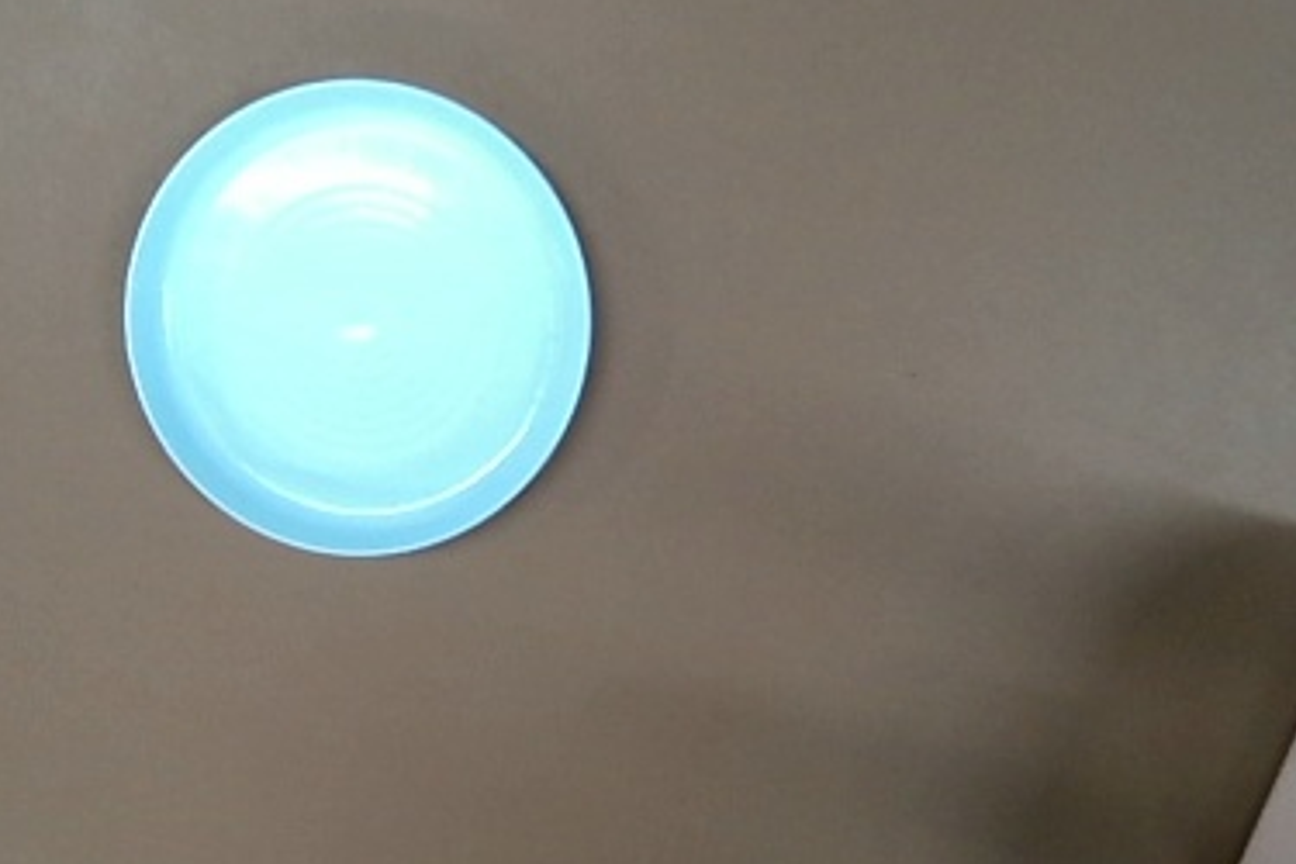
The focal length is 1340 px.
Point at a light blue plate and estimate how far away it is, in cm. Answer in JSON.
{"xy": [357, 298], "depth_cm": 53.9}
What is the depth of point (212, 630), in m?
0.578
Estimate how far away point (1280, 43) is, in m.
0.506
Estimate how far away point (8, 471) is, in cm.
56.9
